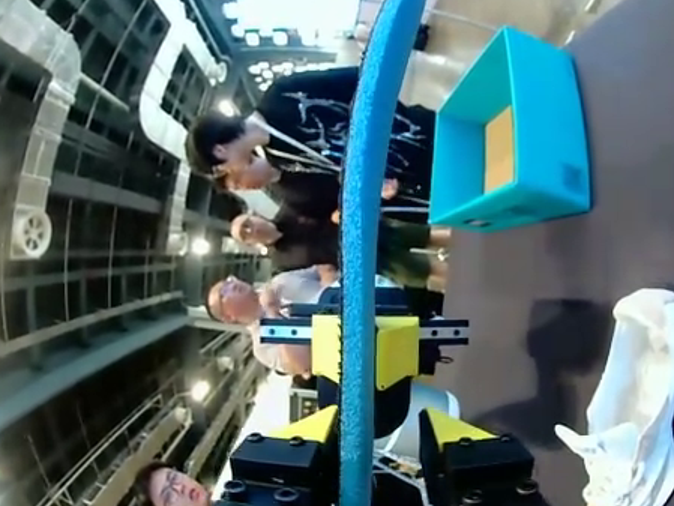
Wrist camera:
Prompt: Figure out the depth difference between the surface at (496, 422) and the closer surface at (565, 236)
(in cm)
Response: The surface at (496, 422) is more remote from the camera than the surface at (565, 236) by 11.0 cm.

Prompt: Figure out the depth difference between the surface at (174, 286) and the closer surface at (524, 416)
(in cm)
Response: The surface at (174, 286) is more remote from the camera than the surface at (524, 416) by 557.4 cm.

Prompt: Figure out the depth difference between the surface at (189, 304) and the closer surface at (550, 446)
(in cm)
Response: The surface at (189, 304) is more remote from the camera than the surface at (550, 446) by 582.3 cm.

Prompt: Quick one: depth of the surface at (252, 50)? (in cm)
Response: The surface at (252, 50) is at a depth of 577.7 cm.

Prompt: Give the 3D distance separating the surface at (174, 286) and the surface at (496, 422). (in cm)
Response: Measured in 3D, the distance from the surface at (174, 286) to the surface at (496, 422) is 664.0 cm.

